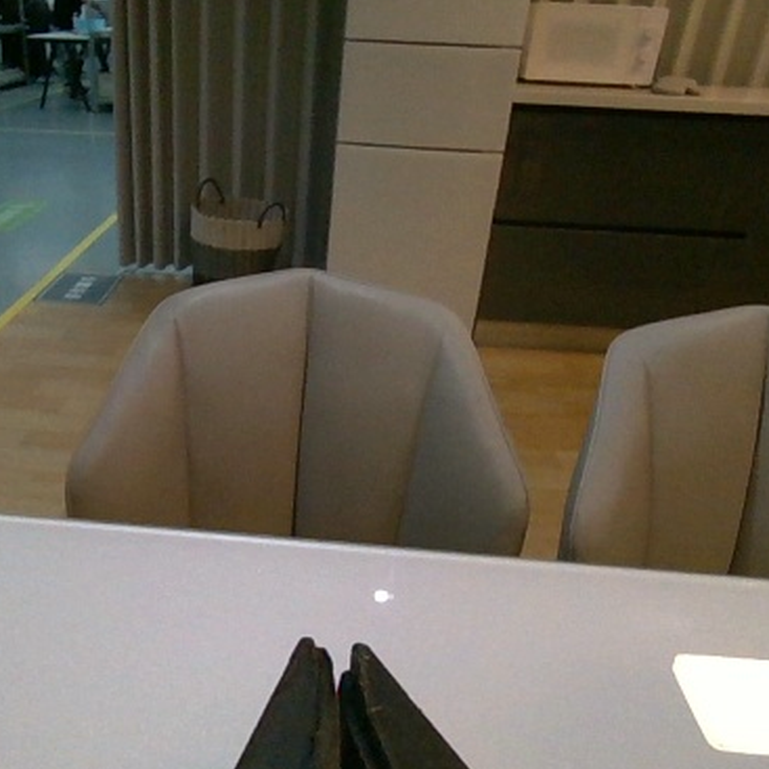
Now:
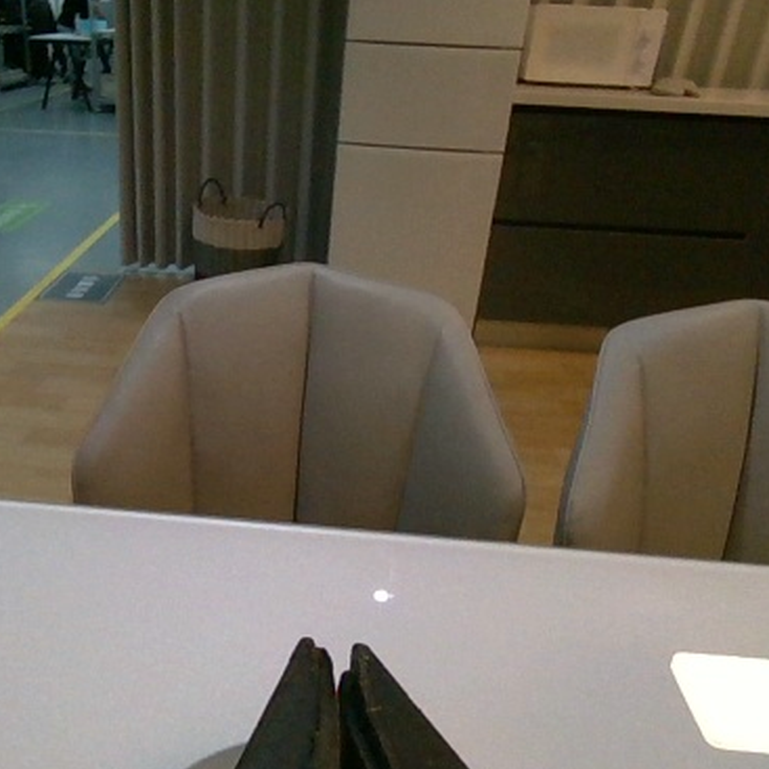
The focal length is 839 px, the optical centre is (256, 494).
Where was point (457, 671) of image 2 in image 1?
[460, 693]
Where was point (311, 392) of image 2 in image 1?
[309, 401]
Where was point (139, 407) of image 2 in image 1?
[134, 417]
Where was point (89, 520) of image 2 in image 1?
[82, 534]
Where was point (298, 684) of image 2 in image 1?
on the gripper
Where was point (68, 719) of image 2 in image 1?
[59, 746]
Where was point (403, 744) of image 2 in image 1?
on the gripper
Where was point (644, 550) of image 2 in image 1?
[649, 561]
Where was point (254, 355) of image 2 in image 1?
[251, 363]
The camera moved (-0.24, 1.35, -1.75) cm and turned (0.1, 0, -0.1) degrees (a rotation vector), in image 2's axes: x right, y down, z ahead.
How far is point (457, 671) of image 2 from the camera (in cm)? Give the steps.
Same point in image 1: (460, 693)
Lens distortion: small
Corrected for the turn = (460, 693) rotated by (-0.1, 0, 0.1) degrees = (460, 695)
Shift in y = 695 − 671 = 24 px
Pixels from centre = 695 − 494 = 201 px
Depth = (focal length × move down − pixels from centre × move ahead) / shift = (839 × 1.35 − 201 × (-1.75)) / 24 = (1132.65 − (-351.75)) / 24 = 1484.4 / 24 = 61.9 cm
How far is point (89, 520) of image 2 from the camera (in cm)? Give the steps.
Same point in image 1: (82, 534)
Lens distortion: small
Corrected for the turn = (82, 534) rotated by (-0.1, 0, 0.1) degrees = (82, 535)
Shift in y = 535 − 520 = 15 px
Pixels from centre = 535 − 494 = 41 px
Depth = (focal length × move down − pixels from centre × move ahead) / shift = (839 × 1.35 − 41 × (-1.75)) / 15 = (1132.65 − (-71.75)) / 15 = 1204.4 / 15 = 80.3 cm
